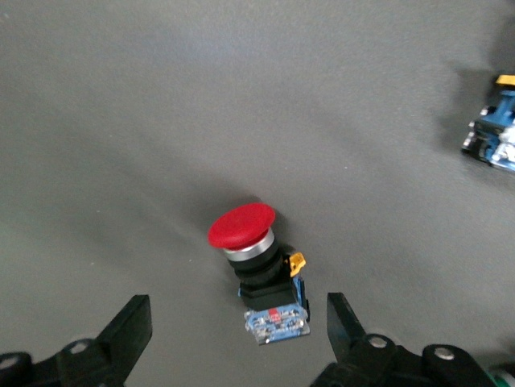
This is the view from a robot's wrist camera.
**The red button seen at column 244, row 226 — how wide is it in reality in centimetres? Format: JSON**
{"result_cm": 3.8}

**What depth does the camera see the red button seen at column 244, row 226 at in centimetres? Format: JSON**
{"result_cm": 16.0}

